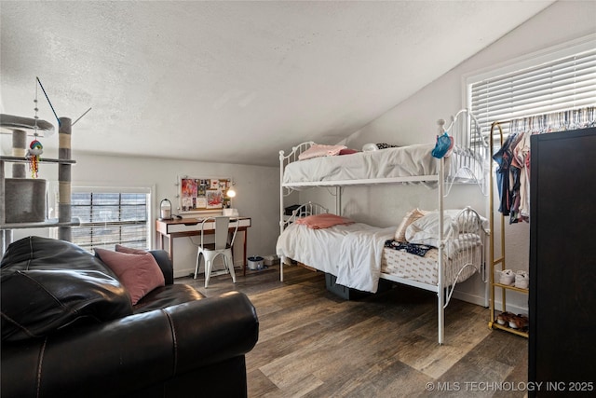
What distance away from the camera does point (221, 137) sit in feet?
11.4

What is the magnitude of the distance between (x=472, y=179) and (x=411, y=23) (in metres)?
1.51

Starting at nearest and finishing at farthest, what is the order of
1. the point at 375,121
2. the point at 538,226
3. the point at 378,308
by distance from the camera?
the point at 538,226, the point at 378,308, the point at 375,121

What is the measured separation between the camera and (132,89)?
2.35m

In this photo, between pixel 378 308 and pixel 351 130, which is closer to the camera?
pixel 378 308

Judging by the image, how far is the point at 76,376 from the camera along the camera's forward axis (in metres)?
0.73

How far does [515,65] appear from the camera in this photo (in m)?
2.73

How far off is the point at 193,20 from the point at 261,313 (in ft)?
7.97

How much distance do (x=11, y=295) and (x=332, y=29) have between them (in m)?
2.35

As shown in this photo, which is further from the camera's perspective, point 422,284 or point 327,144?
point 327,144

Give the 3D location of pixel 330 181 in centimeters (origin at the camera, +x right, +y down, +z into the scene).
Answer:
(34, -19, 308)

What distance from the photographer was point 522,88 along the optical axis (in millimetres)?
2725

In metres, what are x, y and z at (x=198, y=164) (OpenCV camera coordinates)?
(-1.44, -0.50, 4.17)

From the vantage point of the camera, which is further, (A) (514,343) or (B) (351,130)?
(B) (351,130)

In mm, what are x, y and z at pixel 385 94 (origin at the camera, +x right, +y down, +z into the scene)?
(1011, -1211, 3328)

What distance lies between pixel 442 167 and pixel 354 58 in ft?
4.10

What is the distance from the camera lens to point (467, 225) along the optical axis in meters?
2.66

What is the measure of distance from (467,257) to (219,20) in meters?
2.78

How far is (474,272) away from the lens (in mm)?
2807

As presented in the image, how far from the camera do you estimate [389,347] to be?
2.12 meters

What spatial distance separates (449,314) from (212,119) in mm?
3062

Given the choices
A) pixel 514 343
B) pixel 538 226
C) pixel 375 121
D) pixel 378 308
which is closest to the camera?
pixel 538 226

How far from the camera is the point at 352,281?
271 cm
